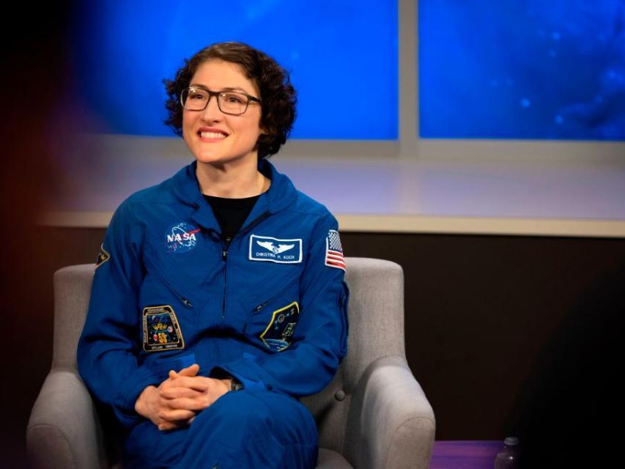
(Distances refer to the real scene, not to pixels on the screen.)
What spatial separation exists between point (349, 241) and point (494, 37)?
105 inches

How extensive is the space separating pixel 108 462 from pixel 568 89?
4.37 metres

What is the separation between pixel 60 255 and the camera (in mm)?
5038

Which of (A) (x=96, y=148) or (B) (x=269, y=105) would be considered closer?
(B) (x=269, y=105)

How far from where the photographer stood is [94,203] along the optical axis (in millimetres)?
5249

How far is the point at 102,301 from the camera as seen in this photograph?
366 centimetres

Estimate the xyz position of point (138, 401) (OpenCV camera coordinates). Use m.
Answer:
(-0.33, 0.32, 3.43)

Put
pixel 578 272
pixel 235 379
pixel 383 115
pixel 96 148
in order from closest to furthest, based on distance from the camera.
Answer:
pixel 235 379 → pixel 578 272 → pixel 96 148 → pixel 383 115

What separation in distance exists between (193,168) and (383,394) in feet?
2.42

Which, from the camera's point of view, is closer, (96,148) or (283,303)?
(283,303)

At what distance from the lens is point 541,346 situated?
515 cm

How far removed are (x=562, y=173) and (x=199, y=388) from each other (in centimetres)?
386

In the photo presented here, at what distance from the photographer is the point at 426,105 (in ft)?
25.2

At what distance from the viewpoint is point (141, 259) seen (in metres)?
3.79

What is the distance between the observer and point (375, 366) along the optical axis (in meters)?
3.88

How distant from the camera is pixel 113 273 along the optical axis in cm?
372

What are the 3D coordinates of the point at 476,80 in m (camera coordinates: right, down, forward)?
(0.69, -0.65, 7.61)

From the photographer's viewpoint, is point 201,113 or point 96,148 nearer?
point 201,113

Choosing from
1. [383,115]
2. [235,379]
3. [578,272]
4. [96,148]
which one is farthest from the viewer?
[383,115]

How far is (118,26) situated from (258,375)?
4314 millimetres

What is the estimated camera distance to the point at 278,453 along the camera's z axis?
315 centimetres

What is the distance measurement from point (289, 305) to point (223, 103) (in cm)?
44

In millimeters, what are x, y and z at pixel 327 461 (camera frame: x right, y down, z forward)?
(30, 461, 3694)
